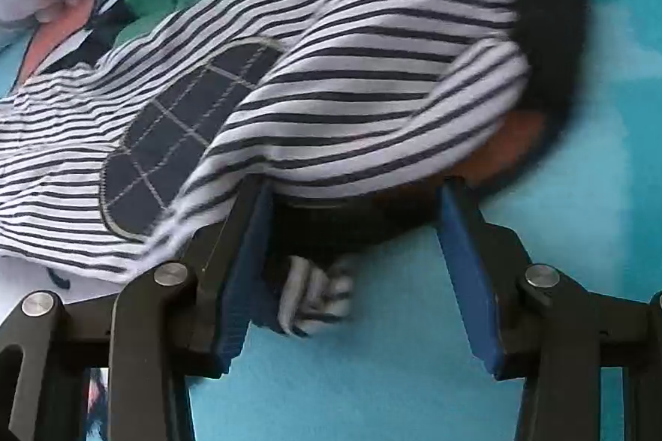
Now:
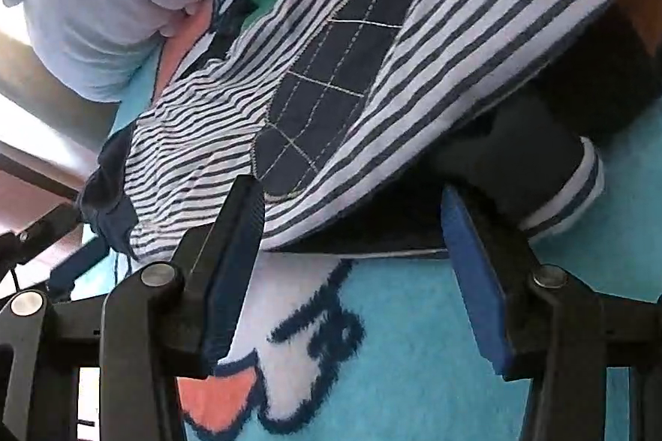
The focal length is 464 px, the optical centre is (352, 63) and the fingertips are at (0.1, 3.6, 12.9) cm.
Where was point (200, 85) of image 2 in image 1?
[65, 87]
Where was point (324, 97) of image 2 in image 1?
[185, 142]
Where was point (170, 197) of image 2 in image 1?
[17, 197]
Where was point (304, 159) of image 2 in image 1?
[154, 198]
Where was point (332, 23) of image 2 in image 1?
[206, 68]
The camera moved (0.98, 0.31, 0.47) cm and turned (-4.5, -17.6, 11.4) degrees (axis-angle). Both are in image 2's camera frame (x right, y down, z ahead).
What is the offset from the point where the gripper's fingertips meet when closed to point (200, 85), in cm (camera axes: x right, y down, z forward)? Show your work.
Match in image 1: (65, 87)
Lens distortion: too large to triangulate
Depth ~ 28.6 cm
Right of the camera ~ -9.7 cm
Down from the camera ~ 1.4 cm
Offset = (right, down, depth) - fingertips = (-9.7, 1.4, 28.6) - (0.1, 3.6, 12.9) = (-9.8, -2.2, 15.7) cm
If I closed now, would that point be between the fingertips? no
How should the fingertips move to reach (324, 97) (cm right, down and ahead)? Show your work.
Match in image 1: (185, 142)
Lens distortion: too large to triangulate
Depth ~ 17.8 cm
Right of the camera = (x - centre x) * depth / focal length = (324 - 352) * 17.8 / 464 = -1.1 cm
Down from the camera = (y - centre y) * depth / focal length = (97 - 63) * 17.8 / 464 = 1.3 cm
Offset = (right, down, depth) - fingertips = (-1.1, 1.3, 17.8) - (0.1, 3.6, 12.9) = (-1.2, -2.3, 4.9) cm
If I closed now, would that point be between the fingertips? no
